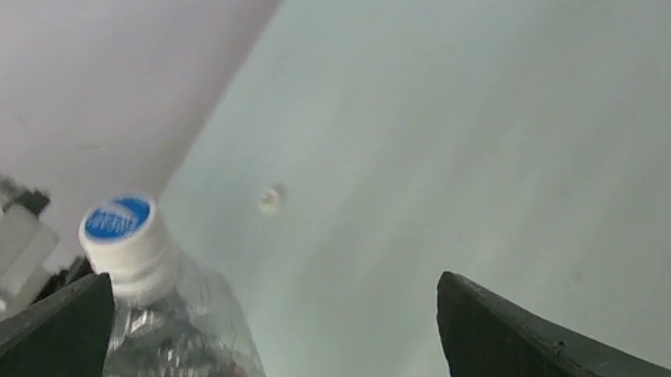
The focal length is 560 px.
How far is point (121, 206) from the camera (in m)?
0.200
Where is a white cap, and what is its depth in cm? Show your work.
Location: (124, 236)
Edge pixels: (107, 202), (155, 298)
Apparent size = √((155 - 107)² + (298 - 202)²) = 107 px
Physical size ≈ 3.9 cm
Distance from the camera = focal length · physical size / apparent size = 560 · 3.9 / 107 = 20.4 cm
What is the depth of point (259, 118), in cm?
76.8
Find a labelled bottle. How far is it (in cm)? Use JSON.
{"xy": [184, 374], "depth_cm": 23.2}
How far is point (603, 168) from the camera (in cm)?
43.9
